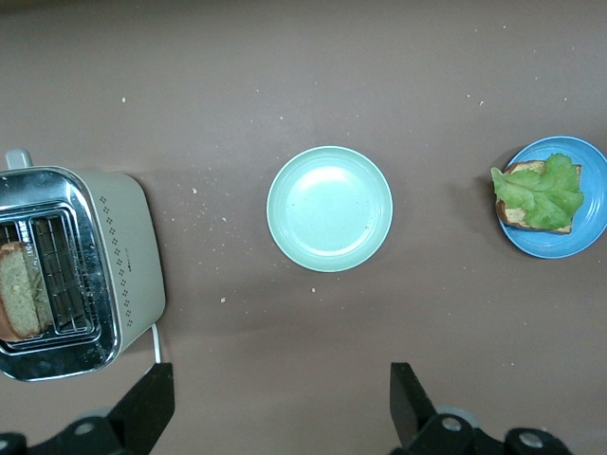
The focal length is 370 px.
Figure out whether the bread at (26, 317) lies left or right of the hand.
left
Teleop check — nudging the hand 0.4 m forward, would it still be short of the bread at (26, 317)? Yes or no?
no
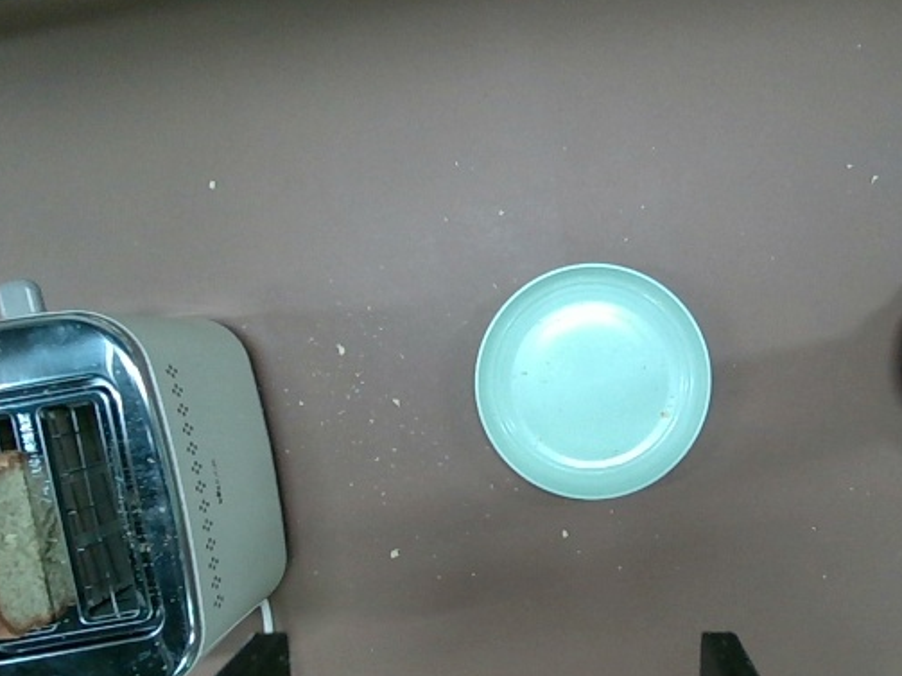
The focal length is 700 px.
Figure out whether the bread at (17, 563) lies left or right of the hand.
left
Teleop check — nudging the hand 0.14 m forward, would it still be short of the bread at (17, 563)? Yes or no?
yes
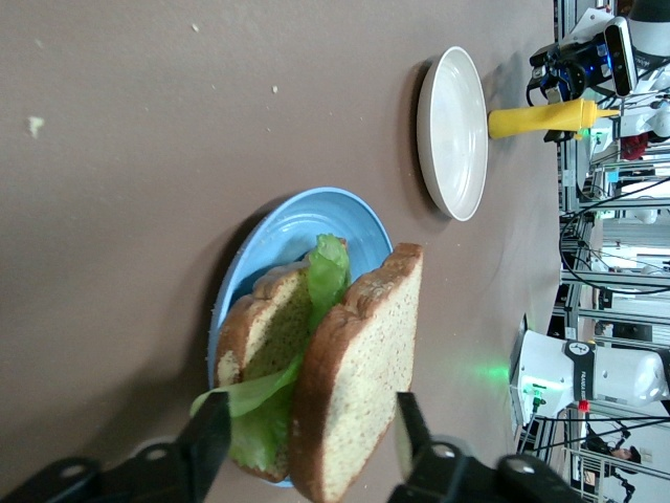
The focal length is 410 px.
Figure out whether the plate at (452, 131) lies left or right of the hand.
right
Teleop check — nudging the hand 0.6 m forward, would it still be short of the plate at (452, 131)? Yes or no?
no
